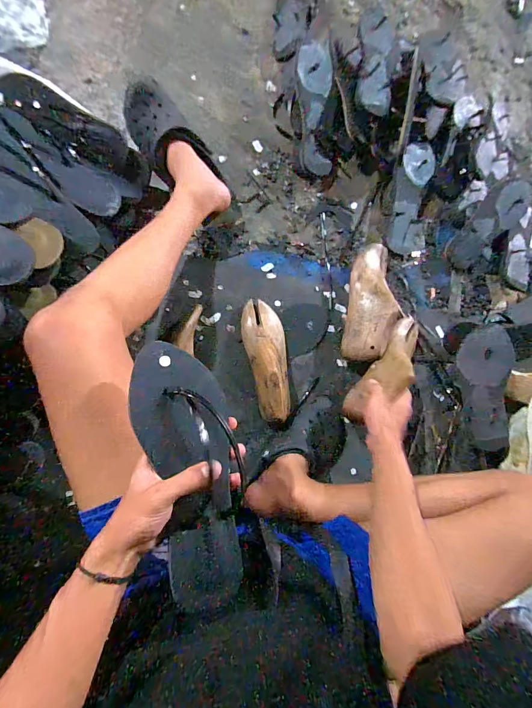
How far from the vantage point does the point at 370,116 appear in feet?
2.199

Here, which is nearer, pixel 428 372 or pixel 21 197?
pixel 21 197

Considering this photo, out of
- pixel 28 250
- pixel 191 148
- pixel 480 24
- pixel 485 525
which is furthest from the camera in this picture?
pixel 480 24

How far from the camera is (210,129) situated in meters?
0.702

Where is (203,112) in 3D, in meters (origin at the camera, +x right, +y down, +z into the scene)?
(-0.128, -0.499, 0.704)

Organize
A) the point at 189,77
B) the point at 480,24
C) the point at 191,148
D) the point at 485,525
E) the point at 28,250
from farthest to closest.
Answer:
the point at 480,24, the point at 189,77, the point at 191,148, the point at 485,525, the point at 28,250

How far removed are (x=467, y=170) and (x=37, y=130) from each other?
80.9 centimetres

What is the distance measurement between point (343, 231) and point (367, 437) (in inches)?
17.00

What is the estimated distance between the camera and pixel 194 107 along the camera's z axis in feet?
2.304

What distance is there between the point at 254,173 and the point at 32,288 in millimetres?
479

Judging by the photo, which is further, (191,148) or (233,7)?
(233,7)

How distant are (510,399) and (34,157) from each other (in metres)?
0.892

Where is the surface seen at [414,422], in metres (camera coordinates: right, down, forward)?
(0.306, 0.142, 0.705)

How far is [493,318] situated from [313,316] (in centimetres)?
38.6

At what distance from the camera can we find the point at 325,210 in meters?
0.717

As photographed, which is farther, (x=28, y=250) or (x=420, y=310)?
(x=420, y=310)

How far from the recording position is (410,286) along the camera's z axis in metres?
0.724

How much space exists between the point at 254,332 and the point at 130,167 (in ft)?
1.222

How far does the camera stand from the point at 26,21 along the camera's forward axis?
661 millimetres

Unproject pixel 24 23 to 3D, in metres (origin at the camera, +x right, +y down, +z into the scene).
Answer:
(-0.465, -0.636, 0.658)

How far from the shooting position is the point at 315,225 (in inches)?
28.21

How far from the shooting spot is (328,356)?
659 mm

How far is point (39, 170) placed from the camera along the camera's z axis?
1.620 ft
